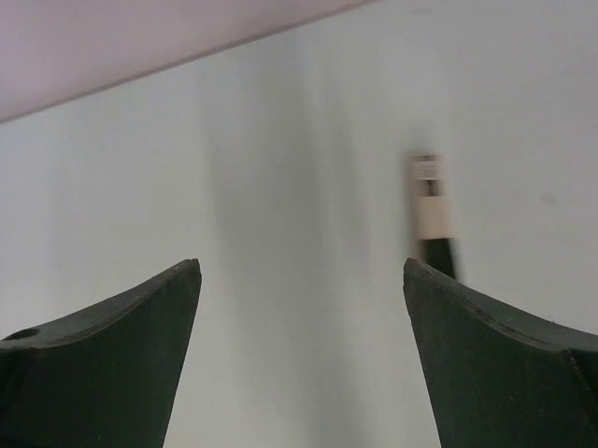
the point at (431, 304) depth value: 117 mm
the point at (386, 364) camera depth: 346 mm
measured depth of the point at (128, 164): 441 mm
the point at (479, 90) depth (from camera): 346 mm
